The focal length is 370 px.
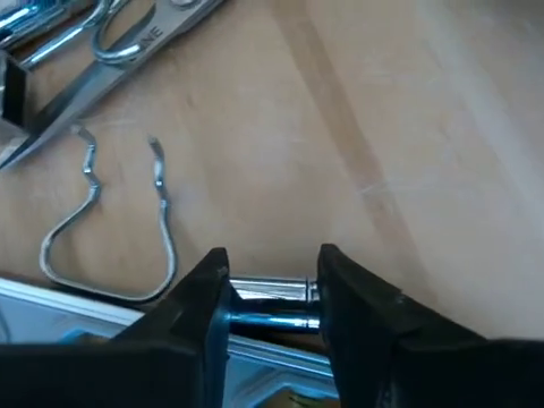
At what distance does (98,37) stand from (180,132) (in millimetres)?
47

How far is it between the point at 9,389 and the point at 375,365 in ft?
0.195

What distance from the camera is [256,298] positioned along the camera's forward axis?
100 millimetres

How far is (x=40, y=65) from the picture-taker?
0.416 ft

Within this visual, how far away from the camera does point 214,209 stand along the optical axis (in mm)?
117

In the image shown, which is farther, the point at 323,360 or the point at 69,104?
the point at 69,104

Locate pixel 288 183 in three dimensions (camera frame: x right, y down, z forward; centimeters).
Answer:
(0.5, -0.7, 11.8)

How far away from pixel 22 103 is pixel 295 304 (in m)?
0.116

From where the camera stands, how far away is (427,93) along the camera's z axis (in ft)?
0.403

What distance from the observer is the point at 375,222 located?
115mm

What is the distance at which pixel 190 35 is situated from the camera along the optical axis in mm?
128

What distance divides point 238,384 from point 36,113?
0.112 metres

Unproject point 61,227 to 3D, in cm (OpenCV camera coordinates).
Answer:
(-6.9, 0.8, 11.5)

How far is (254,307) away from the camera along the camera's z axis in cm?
10.0

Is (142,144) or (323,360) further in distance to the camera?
(142,144)

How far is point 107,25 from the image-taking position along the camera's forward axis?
0.128m

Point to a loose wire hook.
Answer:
[168,236]
